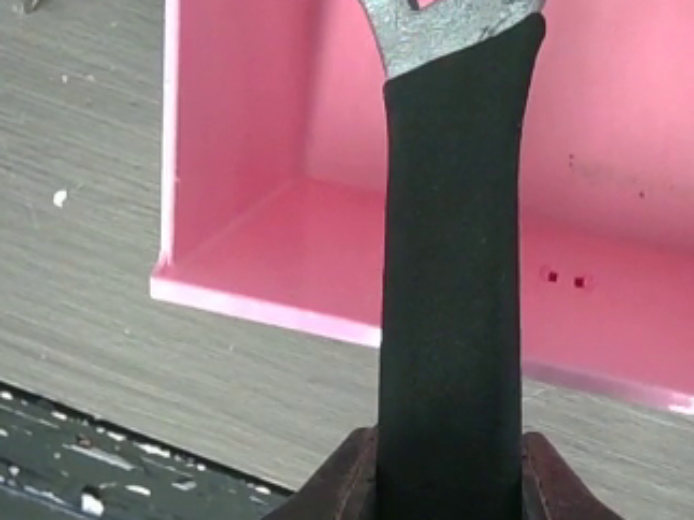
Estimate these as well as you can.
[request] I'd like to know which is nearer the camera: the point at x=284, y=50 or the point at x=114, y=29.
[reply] That's the point at x=284, y=50.
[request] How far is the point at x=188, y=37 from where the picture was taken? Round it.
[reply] Its depth is about 6in.
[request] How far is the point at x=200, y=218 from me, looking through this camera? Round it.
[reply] About 7in.
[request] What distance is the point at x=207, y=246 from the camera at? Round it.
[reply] 7in.
